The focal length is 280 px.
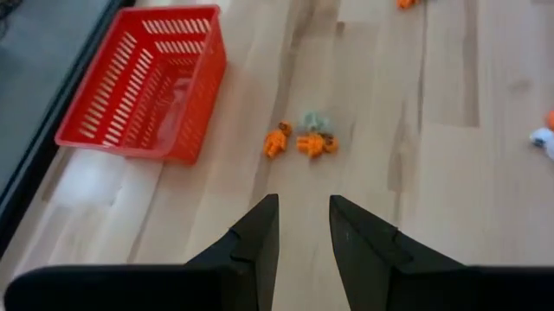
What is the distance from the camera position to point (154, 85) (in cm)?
30.6

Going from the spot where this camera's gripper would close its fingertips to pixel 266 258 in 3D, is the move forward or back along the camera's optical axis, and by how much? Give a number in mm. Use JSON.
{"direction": "back", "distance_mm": 41}

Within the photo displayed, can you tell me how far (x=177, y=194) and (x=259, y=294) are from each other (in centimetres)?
21.2

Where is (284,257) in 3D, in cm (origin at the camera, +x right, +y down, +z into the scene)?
(0.4, 7.7, 21.6)

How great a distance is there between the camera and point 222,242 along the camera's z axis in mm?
68

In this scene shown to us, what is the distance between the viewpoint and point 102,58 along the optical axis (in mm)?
262

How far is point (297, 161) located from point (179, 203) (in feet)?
0.36

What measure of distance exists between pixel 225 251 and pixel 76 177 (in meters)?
0.29

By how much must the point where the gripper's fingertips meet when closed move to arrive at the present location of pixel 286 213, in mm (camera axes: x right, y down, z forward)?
(-5, 26, 119)

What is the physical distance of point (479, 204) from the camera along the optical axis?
0.20m

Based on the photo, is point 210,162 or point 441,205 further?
point 210,162

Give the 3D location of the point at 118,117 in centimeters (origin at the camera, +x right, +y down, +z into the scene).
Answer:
(-16.1, -4.1, 27.8)

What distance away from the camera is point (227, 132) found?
0.880 ft

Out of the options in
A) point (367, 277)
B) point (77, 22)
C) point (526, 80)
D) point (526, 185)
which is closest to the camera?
point (367, 277)

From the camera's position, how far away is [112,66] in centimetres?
27.3

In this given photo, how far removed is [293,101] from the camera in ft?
0.88

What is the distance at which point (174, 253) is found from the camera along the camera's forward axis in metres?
0.23

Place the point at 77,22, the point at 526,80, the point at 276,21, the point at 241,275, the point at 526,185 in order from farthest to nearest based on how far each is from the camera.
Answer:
1. the point at 77,22
2. the point at 276,21
3. the point at 526,80
4. the point at 526,185
5. the point at 241,275

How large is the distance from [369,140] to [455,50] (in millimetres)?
120

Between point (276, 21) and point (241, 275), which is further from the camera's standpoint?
point (276, 21)

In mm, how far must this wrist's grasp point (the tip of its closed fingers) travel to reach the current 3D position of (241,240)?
46

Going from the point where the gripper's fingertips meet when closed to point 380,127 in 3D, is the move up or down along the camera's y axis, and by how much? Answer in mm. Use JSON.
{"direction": "up", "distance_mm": 45}

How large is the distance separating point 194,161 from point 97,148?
0.08 metres

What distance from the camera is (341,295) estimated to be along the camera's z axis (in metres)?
0.20

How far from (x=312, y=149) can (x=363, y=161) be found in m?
0.04

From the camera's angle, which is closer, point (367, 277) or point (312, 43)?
point (367, 277)

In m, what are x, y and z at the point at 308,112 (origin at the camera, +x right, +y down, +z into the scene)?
(0.027, -0.042, 0.259)
